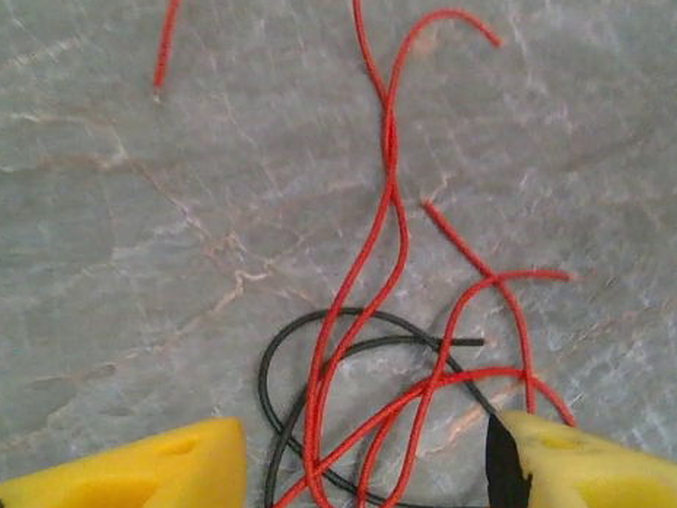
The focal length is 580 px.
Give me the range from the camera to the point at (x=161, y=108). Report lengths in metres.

0.233 m.

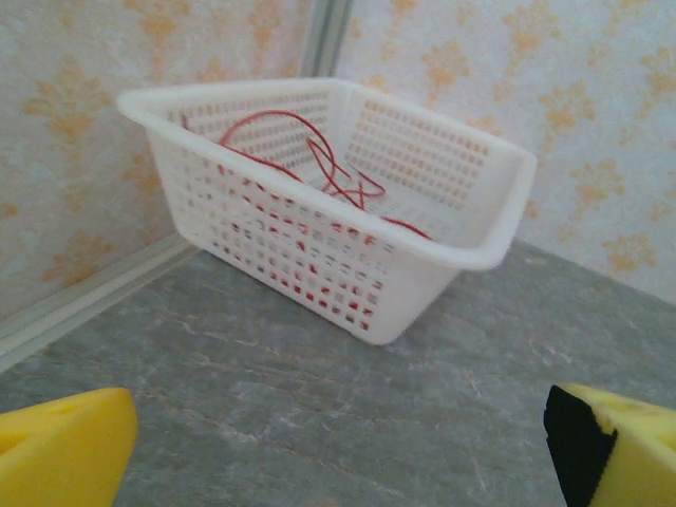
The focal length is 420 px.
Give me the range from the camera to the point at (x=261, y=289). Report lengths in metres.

0.305 m.

